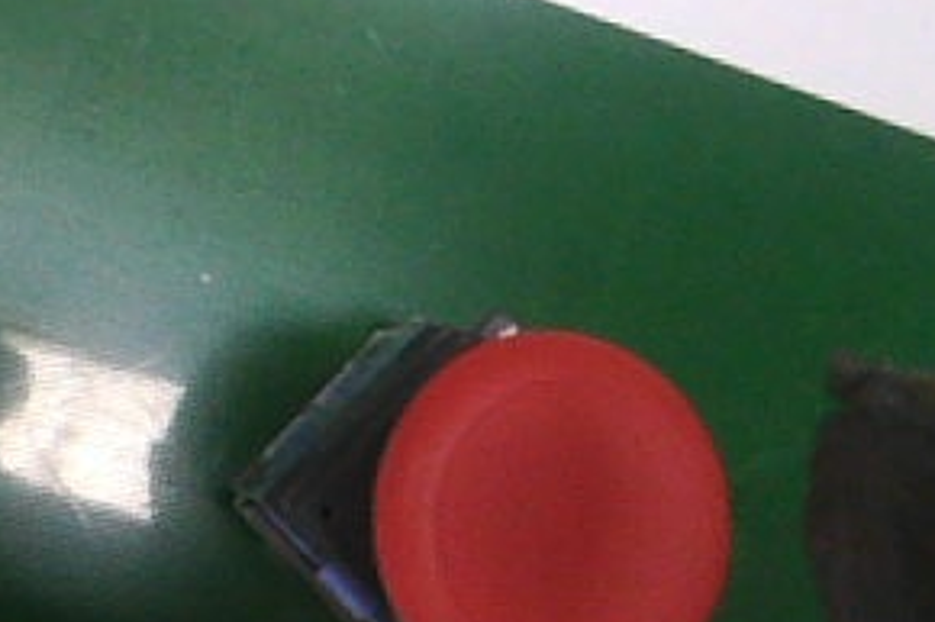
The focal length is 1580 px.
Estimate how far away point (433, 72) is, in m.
0.24
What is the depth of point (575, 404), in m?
0.16
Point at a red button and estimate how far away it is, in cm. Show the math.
Position in the image: (552, 491)
Edge pixels: (375, 523), (730, 523)
Size in the image = 730 - 375 = 355 px
Physical size: about 3.6 cm
Distance from the camera = focal length * physical size / size in the image = 1580 * 3.6 / 355 = 16.0 cm
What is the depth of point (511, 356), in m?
0.16
